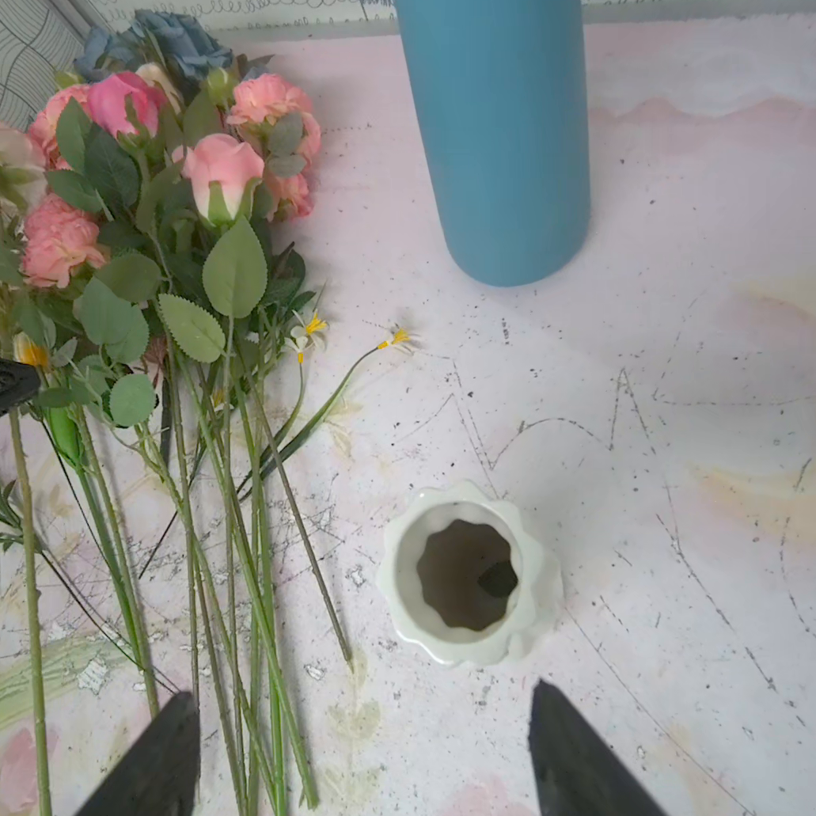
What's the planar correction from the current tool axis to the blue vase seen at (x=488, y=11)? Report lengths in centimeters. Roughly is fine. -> 5 centimeters right; 13 centimeters up
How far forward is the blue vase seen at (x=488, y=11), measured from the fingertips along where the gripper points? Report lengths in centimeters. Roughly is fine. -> 20 centimeters
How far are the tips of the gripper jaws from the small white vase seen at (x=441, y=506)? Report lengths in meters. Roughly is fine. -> 0.09 meters
